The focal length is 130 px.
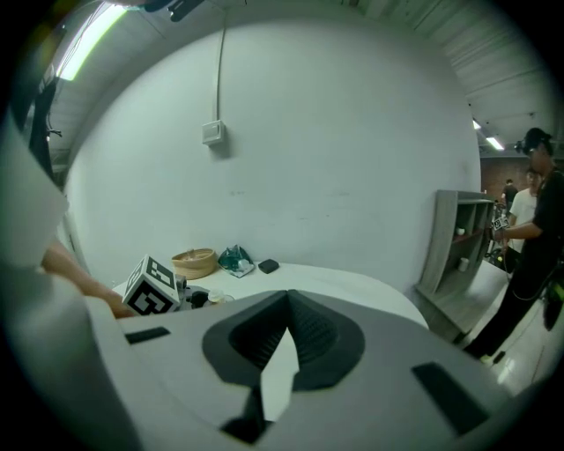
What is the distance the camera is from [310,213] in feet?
1.809

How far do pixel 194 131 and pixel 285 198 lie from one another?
1.763 feet

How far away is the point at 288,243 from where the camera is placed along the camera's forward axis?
1.918 ft

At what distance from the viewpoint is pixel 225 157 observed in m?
0.501

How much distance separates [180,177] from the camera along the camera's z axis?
522 millimetres

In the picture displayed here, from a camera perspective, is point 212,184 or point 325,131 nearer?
point 325,131

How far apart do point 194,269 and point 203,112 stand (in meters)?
0.707

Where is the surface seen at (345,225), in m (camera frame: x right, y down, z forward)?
(0.269, 0.003, 0.559)

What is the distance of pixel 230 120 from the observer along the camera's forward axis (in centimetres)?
46.0

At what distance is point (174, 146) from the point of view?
0.484 meters

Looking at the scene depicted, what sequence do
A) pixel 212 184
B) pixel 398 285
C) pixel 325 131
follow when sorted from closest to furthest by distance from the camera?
pixel 325 131 < pixel 212 184 < pixel 398 285

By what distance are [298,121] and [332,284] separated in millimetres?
631

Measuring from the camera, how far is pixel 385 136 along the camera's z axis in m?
0.453

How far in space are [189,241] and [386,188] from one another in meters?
0.989

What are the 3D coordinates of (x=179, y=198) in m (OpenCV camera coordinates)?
(-0.517, -0.131, 0.546)

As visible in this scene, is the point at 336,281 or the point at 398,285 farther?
the point at 398,285

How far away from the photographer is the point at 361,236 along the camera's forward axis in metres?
0.568

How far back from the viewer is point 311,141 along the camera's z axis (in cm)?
47.9

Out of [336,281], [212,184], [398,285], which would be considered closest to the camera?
[336,281]

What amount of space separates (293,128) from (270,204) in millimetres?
330

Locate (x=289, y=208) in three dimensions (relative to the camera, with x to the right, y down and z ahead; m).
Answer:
(0.019, -0.070, 0.548)

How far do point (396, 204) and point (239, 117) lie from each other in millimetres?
814
